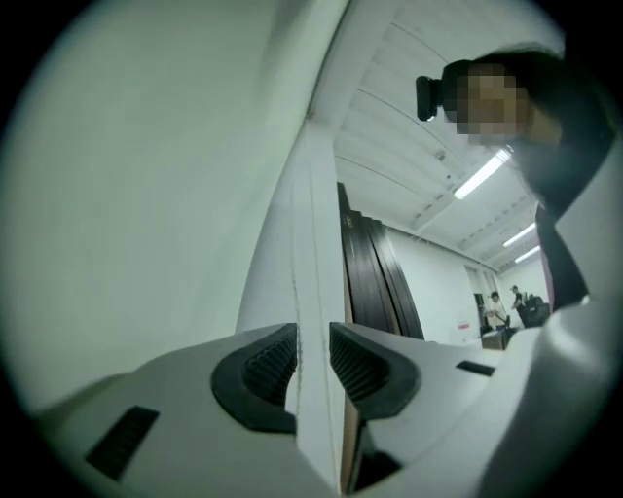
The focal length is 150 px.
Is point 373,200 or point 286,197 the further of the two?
point 373,200

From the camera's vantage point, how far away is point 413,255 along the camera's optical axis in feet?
6.502

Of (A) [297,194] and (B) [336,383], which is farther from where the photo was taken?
(A) [297,194]

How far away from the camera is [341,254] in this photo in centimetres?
36.1

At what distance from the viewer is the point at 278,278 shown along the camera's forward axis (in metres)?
0.286

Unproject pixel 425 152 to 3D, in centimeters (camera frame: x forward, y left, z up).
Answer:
(117.0, -122.6, 104.2)

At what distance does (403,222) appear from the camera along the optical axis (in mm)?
2085

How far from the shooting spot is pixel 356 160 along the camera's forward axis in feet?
4.567

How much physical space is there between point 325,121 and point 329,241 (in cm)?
109.7

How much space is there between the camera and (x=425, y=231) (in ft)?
6.946

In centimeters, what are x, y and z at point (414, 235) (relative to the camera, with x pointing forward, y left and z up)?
(219.0, -173.3, 21.8)

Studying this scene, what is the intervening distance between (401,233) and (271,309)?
2.462 meters

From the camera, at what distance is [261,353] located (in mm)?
64

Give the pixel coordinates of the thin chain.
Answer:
(293, 292)

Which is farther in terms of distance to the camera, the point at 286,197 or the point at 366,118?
the point at 366,118

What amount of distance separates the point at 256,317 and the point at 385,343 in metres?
0.236

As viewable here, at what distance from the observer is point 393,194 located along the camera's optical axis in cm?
169.3
